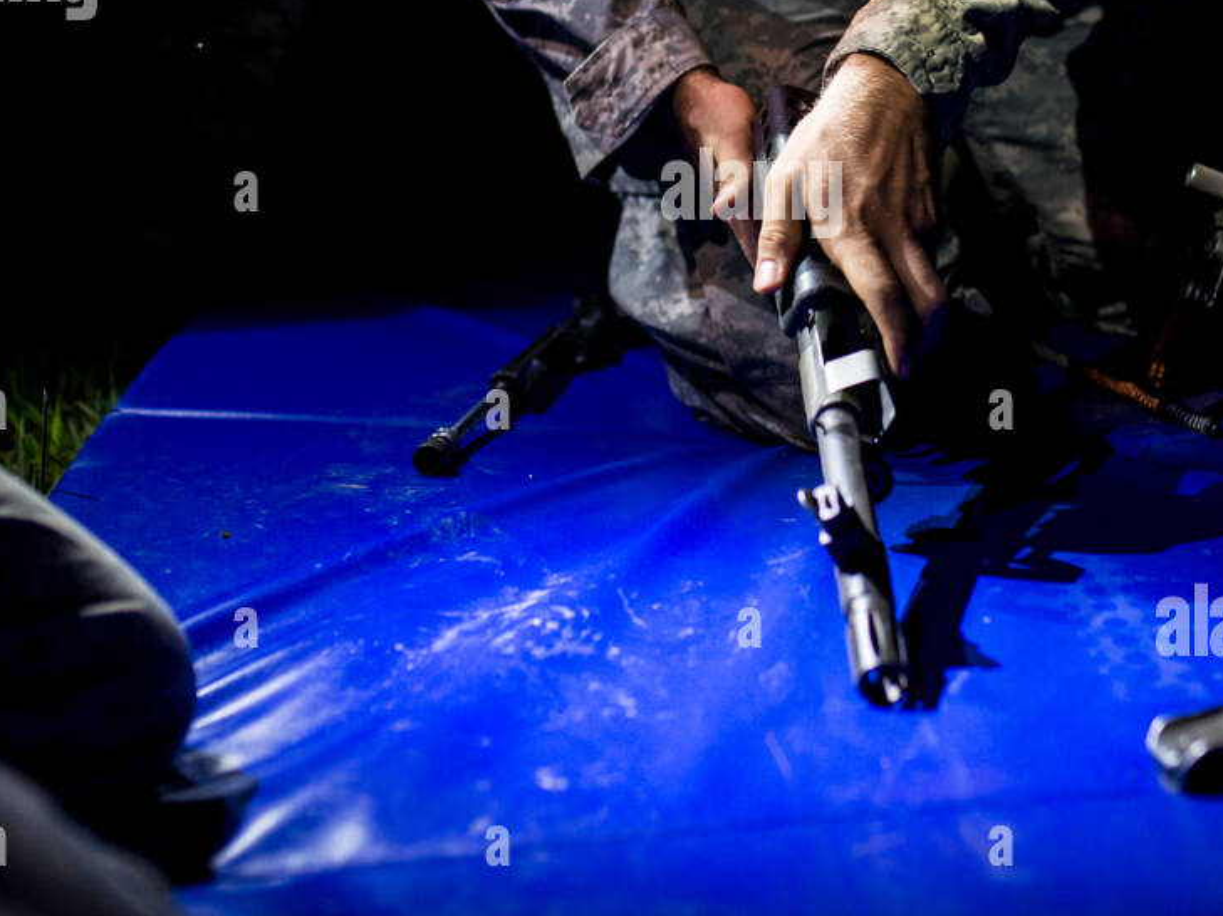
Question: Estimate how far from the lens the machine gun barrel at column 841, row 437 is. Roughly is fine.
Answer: Estimated at 36 inches.

